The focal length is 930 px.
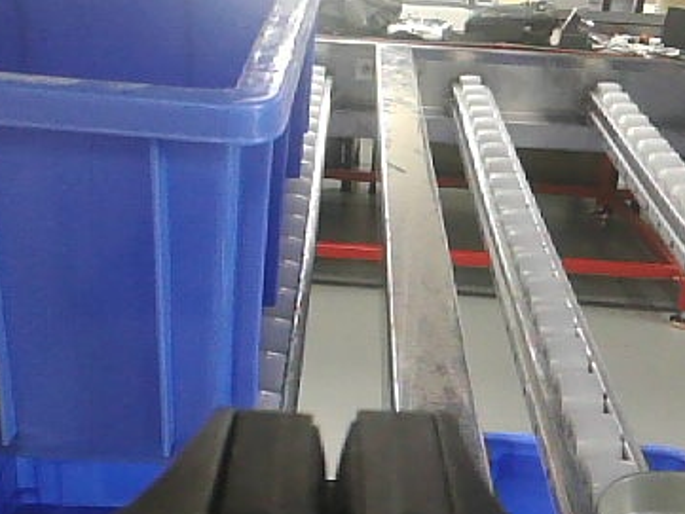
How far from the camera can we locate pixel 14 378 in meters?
0.379

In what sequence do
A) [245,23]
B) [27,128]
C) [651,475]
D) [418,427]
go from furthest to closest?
[245,23], [651,475], [27,128], [418,427]

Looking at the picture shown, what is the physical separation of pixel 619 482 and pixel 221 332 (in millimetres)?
200

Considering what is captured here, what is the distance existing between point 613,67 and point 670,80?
61 mm

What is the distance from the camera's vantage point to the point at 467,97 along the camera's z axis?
98.9cm

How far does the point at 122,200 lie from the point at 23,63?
1.469 ft

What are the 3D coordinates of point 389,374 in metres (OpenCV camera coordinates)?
(0.024, 0.060, 0.481)

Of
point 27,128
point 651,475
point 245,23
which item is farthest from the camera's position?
point 245,23

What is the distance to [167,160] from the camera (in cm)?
32.9

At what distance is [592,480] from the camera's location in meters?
0.447

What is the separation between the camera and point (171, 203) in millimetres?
338

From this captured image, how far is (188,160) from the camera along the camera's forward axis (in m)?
0.331

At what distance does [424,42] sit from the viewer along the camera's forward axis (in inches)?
41.39

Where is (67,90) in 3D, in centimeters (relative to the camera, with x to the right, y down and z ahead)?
(-9.0, -5.5, 30.6)

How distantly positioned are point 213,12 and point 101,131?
436 mm

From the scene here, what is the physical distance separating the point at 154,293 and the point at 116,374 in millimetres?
43

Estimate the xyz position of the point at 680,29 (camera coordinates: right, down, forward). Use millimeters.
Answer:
(441, -298, 1256)

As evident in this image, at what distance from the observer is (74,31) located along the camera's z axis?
2.386 feet

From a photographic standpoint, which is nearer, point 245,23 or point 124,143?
point 124,143

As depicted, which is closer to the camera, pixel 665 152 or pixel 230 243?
pixel 230 243

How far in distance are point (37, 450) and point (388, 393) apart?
174mm

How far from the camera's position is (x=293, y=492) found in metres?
0.099

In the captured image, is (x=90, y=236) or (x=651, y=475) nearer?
(x=90, y=236)
